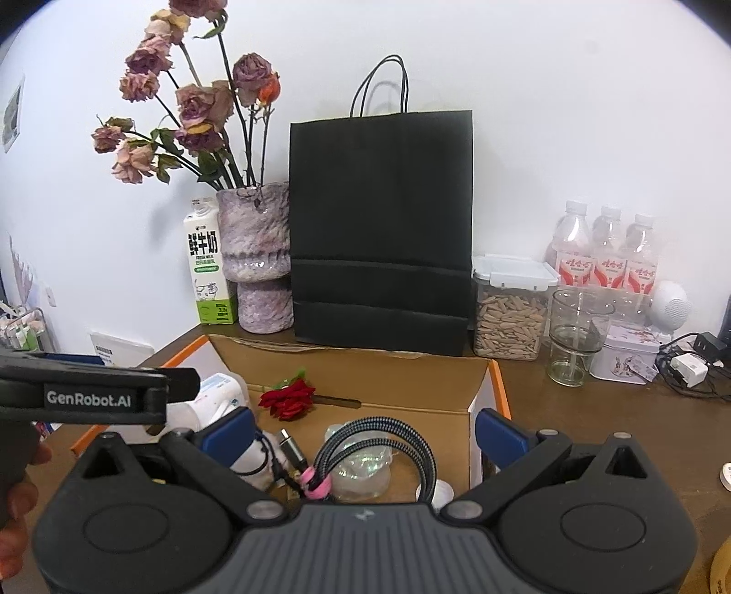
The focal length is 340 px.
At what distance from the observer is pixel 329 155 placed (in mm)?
410

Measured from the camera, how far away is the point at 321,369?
14.38 inches

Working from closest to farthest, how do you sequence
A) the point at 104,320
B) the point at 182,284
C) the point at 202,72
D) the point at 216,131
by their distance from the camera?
1. the point at 216,131
2. the point at 202,72
3. the point at 182,284
4. the point at 104,320

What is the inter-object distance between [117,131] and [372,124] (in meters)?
0.440

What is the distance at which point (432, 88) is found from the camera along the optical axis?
416 millimetres

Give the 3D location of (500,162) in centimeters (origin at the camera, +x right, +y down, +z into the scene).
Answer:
(20.1, -25.1, 43.9)

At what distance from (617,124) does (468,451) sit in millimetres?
524

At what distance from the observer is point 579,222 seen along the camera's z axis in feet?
1.320

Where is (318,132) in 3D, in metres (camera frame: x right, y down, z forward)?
(-0.065, -0.267, 0.402)

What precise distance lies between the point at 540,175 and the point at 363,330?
14.12 inches

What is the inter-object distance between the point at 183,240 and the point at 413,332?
1.825ft

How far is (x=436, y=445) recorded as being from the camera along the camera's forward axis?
12.25 inches

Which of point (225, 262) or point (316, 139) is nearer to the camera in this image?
point (316, 139)

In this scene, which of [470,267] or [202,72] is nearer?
[470,267]

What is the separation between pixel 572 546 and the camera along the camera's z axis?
0.040 m

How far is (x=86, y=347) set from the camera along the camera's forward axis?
1036 mm

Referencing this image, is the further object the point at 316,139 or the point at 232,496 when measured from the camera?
the point at 316,139

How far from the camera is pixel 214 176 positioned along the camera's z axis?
45.0 cm

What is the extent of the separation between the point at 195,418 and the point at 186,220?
40.8 centimetres

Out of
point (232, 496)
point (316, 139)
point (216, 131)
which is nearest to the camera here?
point (232, 496)

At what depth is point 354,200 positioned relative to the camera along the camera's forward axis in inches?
16.68

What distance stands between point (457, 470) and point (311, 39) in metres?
0.664

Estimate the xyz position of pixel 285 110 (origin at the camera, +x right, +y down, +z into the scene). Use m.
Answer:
(-0.140, -0.380, 0.487)
